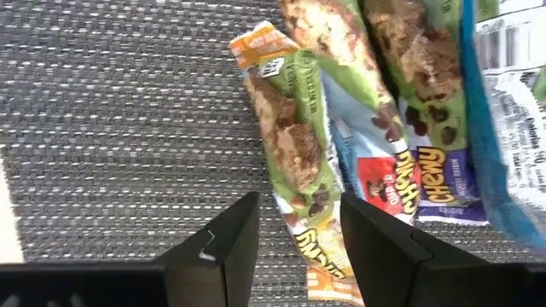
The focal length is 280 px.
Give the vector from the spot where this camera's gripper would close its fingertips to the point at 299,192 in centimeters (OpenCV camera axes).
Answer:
(0.0, -0.4, 0.5)

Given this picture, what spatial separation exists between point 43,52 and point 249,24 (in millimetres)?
87

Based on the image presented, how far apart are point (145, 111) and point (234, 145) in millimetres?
43

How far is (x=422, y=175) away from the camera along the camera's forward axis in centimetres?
13.1

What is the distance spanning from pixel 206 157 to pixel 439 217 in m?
0.126

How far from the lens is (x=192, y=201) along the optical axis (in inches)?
5.49

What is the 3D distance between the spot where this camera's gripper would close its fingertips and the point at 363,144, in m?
0.037

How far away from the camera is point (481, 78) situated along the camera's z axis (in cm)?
9.9

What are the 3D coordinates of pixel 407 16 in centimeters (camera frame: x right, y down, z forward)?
(5.1, -5.4, 10.6)

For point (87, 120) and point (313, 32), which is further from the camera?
point (87, 120)

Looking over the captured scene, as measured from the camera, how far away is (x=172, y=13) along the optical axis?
0.376ft

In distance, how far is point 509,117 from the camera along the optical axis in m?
0.097

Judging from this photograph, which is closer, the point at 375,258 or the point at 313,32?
the point at 375,258

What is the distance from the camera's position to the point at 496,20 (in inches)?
3.67

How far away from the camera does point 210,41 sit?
0.391ft

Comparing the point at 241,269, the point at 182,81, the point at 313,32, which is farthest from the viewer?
the point at 182,81

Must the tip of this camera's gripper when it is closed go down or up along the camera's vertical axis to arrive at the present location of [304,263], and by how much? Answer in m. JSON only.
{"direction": "down", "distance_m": 0.042}

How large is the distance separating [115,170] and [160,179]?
0.021 meters

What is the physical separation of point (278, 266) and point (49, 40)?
0.498ft

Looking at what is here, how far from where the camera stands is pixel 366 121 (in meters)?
0.110

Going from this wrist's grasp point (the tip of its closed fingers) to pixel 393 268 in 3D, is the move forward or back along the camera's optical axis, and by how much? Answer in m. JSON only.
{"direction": "back", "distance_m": 0.043}

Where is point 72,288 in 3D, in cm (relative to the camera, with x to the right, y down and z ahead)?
(-2.6, 1.7, 3.5)

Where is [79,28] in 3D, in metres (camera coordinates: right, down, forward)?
(-0.081, -0.053, 0.113)

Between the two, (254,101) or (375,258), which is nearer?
(375,258)

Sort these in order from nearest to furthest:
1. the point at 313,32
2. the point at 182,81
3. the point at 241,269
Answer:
the point at 241,269
the point at 313,32
the point at 182,81

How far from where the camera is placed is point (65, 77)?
0.386 ft

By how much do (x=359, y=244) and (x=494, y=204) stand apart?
66 millimetres
